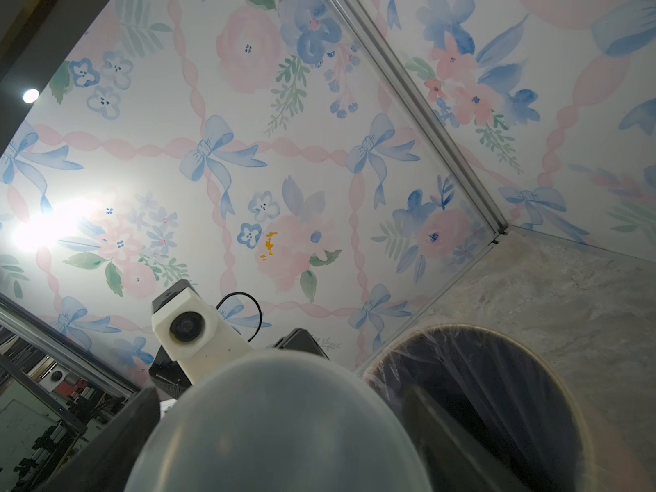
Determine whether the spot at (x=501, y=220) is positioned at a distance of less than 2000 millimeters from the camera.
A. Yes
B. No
A.
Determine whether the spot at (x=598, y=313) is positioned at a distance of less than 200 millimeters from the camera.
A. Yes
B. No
B.
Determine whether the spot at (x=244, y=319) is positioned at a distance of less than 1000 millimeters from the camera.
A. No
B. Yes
B.
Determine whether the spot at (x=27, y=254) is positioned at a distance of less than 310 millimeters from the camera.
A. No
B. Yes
A.
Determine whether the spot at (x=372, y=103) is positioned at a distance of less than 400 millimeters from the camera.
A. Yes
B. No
B.
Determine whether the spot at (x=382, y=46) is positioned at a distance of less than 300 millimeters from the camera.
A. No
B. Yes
A.
